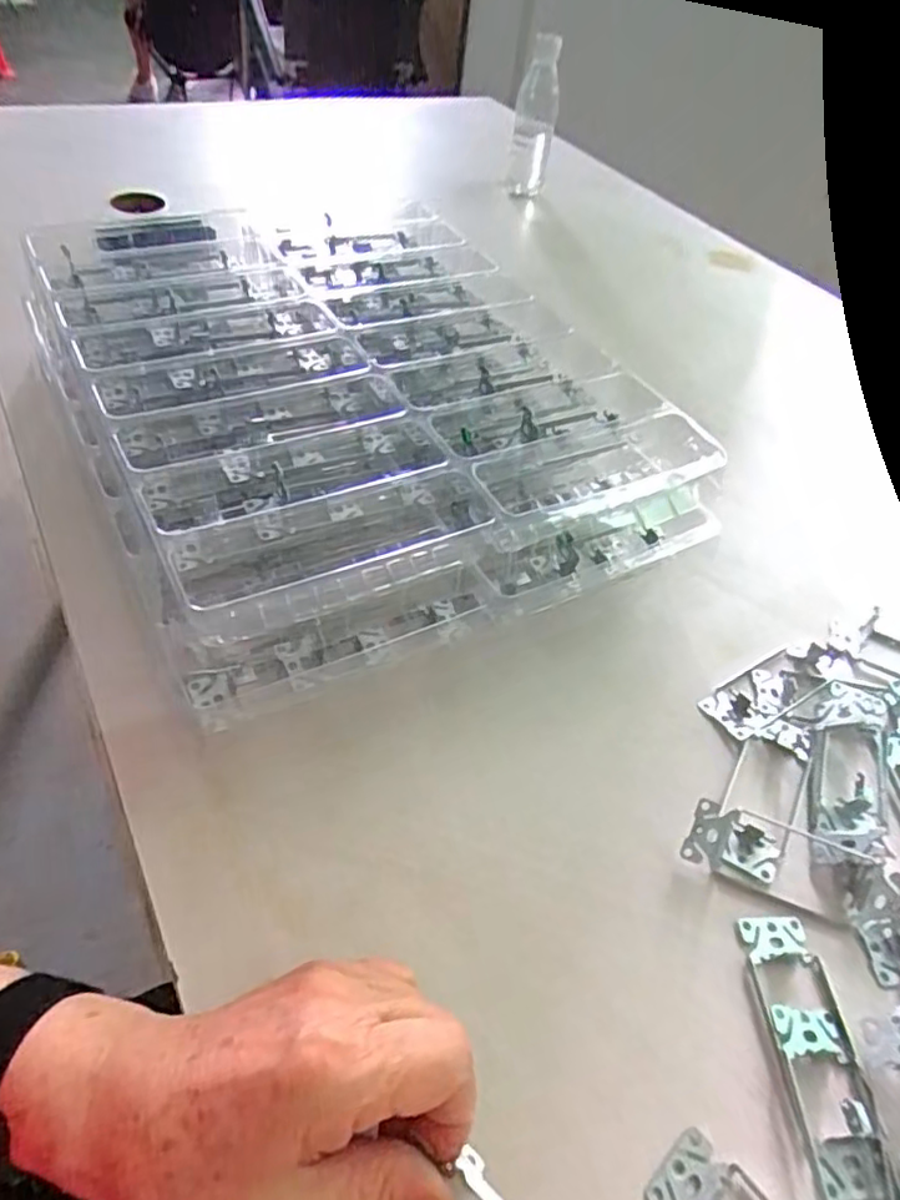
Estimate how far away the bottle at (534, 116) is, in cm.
89.4
